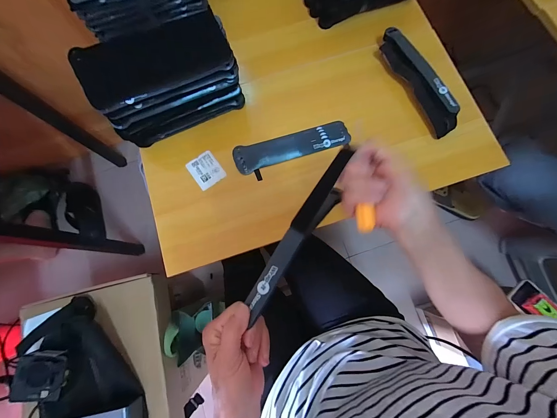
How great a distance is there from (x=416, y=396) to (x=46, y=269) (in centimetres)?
126.8

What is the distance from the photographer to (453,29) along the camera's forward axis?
40.19 inches

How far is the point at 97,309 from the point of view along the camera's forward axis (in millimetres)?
530

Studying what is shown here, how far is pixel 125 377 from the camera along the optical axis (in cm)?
48.1

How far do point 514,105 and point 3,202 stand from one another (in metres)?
1.74

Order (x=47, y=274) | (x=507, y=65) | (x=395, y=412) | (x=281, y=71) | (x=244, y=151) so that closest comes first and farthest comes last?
(x=395, y=412) → (x=244, y=151) → (x=281, y=71) → (x=507, y=65) → (x=47, y=274)

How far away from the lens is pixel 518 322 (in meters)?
0.27

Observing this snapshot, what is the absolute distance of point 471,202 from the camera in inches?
36.01

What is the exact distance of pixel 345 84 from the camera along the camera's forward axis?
49.0 centimetres

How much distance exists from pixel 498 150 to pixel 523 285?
0.48 metres

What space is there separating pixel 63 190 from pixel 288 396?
1.05 meters

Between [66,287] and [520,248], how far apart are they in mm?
1671

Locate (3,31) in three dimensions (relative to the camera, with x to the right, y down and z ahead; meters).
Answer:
(-0.577, -0.373, 0.537)

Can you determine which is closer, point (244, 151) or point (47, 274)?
point (244, 151)

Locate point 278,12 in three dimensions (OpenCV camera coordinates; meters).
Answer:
(0.000, -0.397, 0.517)

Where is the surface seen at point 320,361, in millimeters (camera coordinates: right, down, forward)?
(65, 237, 398)

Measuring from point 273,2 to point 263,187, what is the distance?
1.305ft

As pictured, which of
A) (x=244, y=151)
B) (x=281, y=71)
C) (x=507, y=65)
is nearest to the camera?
(x=244, y=151)

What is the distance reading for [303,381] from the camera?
392 millimetres

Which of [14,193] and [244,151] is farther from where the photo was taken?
[14,193]

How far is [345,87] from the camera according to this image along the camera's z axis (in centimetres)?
48.9

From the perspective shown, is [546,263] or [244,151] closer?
[244,151]

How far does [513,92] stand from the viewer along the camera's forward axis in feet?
2.66
